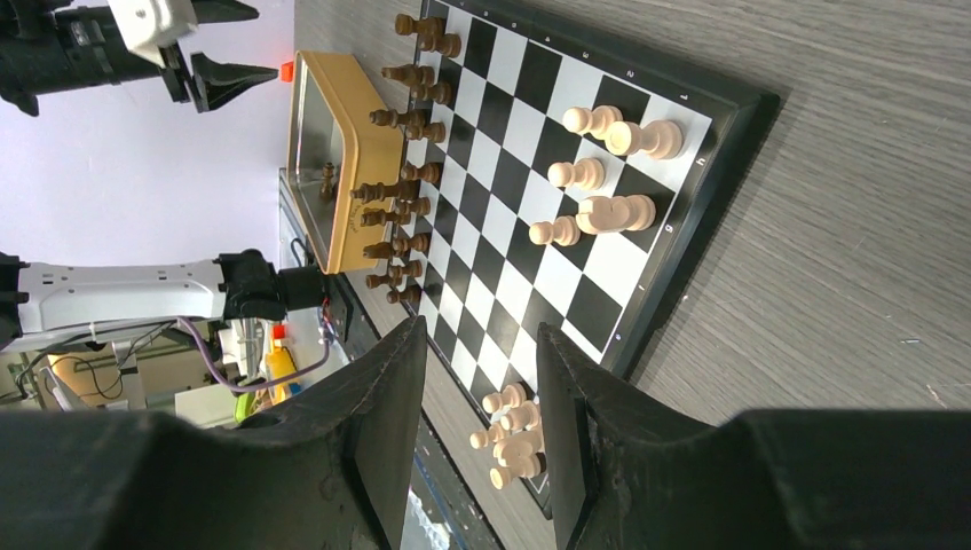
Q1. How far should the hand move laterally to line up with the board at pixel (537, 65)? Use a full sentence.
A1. Laterally, the board lies away from the gripper tips by 1.2 inches right.

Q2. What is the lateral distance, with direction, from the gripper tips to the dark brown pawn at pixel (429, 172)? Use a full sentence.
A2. To be in line with the dark brown pawn at pixel (429, 172), the fingertips should slide 1.7 inches left.

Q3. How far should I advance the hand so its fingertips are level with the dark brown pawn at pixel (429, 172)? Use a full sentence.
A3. The axial distance from the jaws to the dark brown pawn at pixel (429, 172) is 8.8 inches.

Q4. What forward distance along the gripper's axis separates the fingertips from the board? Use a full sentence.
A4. Depth-wise, along the approach, the board lies in front of the fingers by 7.2 inches.

